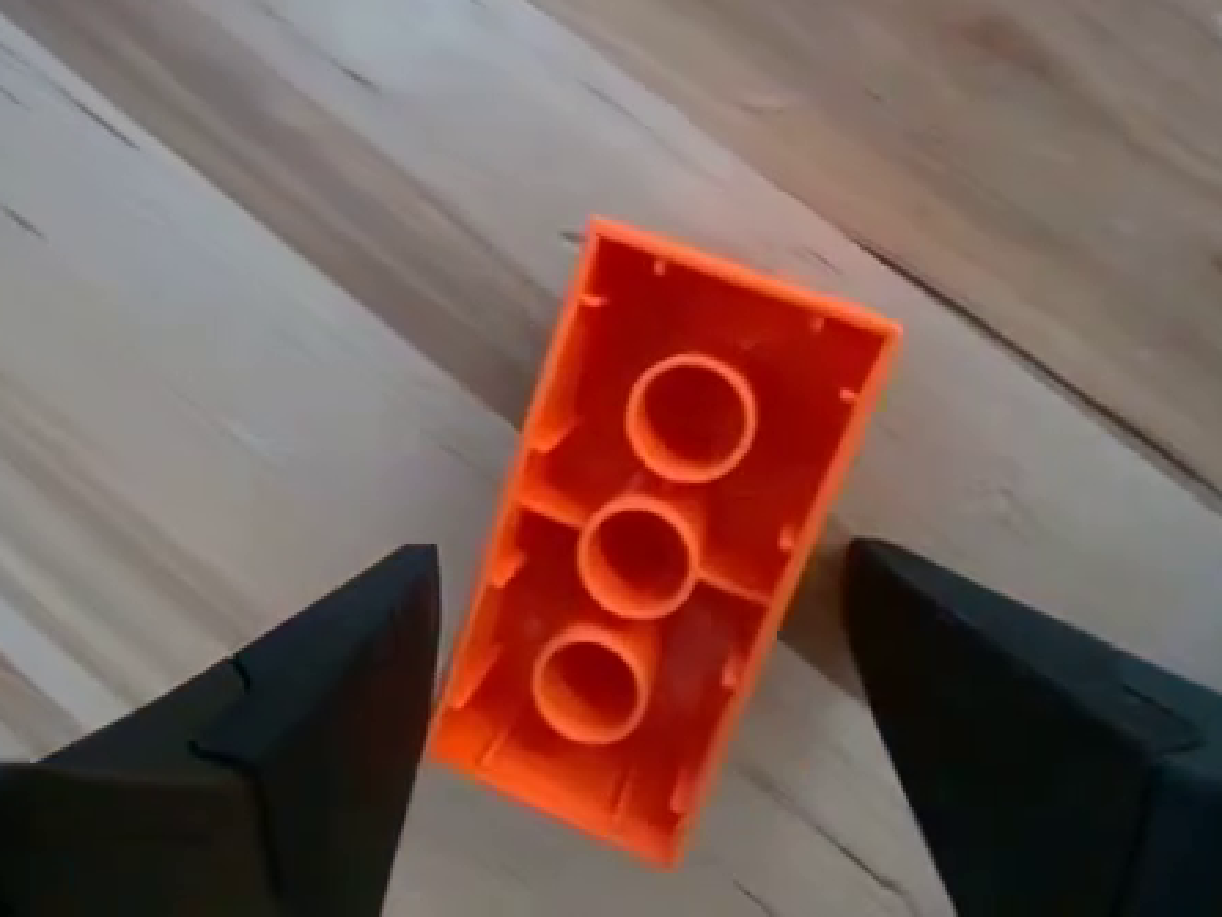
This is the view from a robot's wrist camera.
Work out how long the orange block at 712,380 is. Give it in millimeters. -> 60mm.
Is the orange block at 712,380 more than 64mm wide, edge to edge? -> No.
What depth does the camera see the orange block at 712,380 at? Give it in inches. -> 3.5in.
